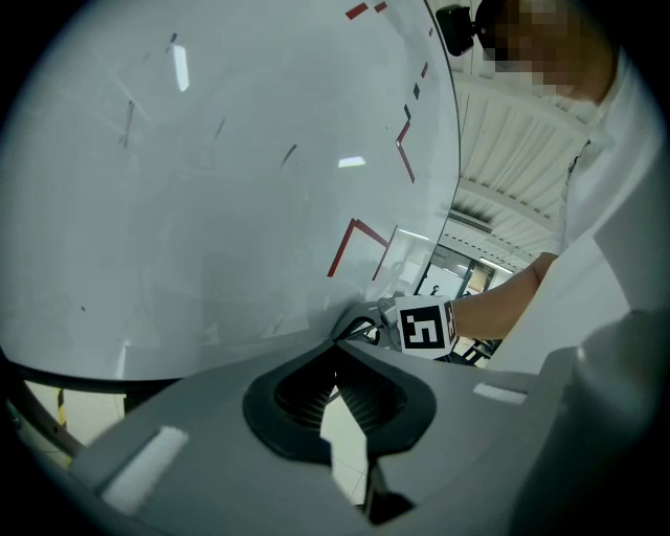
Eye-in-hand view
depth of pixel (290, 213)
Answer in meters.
0.130 m
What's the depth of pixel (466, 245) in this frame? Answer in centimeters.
370.2 cm
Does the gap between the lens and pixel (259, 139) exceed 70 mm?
Yes
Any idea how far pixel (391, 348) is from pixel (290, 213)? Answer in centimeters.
23.2 cm
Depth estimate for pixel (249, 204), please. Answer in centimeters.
10.2 cm
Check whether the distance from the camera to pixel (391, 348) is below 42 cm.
Yes
